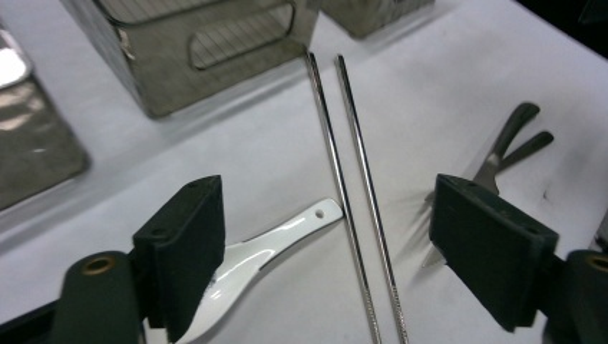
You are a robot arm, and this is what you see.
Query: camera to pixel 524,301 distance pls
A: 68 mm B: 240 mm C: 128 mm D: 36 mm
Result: A
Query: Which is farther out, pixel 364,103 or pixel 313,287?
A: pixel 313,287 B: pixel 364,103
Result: B
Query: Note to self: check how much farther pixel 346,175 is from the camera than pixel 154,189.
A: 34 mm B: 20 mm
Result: A
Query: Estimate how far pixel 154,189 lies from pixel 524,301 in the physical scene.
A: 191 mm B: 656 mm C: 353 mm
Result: A
